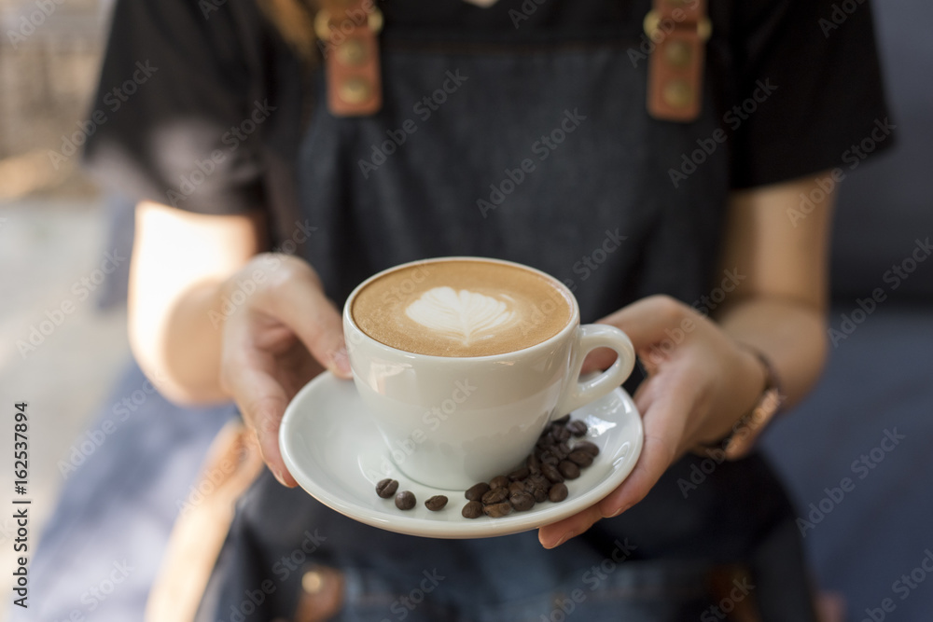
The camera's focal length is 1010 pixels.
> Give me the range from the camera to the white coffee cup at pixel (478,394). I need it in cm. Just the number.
40.9
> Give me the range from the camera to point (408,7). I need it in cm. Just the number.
57.6
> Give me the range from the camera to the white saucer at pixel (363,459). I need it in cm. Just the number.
45.7
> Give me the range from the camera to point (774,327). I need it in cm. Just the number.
61.4
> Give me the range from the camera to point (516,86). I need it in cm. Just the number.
58.5
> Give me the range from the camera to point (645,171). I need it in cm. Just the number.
58.3
